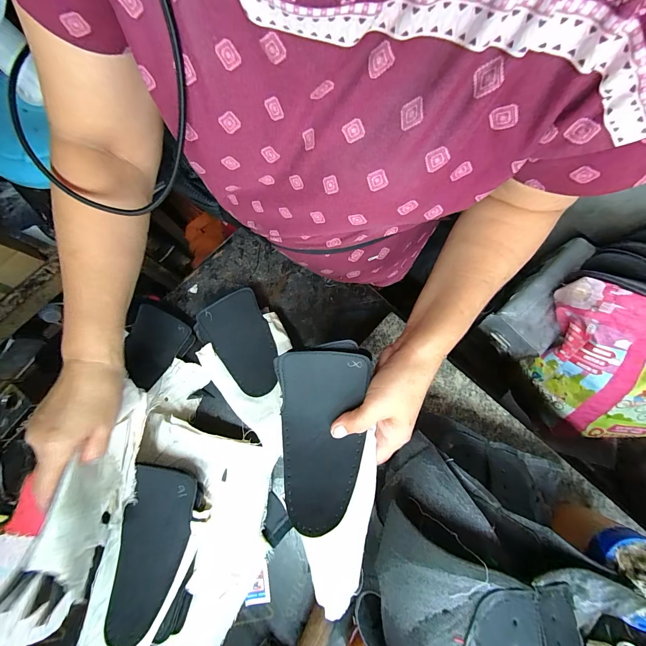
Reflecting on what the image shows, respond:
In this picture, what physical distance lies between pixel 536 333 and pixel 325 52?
558 mm

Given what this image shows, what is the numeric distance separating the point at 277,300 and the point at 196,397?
0.579ft

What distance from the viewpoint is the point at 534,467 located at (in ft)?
1.11

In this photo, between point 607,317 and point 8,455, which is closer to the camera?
point 8,455

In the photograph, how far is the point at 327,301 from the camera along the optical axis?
0.44 metres

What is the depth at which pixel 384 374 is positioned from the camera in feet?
0.88

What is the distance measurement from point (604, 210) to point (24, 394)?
163.5 centimetres

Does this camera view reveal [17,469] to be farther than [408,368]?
Yes

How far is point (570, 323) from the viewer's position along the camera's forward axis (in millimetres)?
492

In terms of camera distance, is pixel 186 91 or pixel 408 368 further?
pixel 408 368

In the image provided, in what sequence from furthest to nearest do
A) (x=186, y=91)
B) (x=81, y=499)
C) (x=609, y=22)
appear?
(x=81, y=499), (x=186, y=91), (x=609, y=22)

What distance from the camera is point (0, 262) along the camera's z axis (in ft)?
2.16

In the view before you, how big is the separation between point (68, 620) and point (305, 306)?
503 mm

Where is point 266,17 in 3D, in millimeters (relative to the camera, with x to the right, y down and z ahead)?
(-28, -149, 146)

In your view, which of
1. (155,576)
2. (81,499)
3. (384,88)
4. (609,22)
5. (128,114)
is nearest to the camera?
(609,22)

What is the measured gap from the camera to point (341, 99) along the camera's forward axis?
0.588 feet

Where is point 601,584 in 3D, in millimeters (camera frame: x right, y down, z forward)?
(238, 223, 255)

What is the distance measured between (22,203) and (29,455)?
603 mm

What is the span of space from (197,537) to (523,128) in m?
0.47

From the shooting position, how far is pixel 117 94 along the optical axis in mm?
235

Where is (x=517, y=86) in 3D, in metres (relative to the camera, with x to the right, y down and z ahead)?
(0.096, -0.118, 0.148)

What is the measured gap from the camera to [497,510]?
28.4cm

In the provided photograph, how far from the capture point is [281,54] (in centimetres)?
15.9
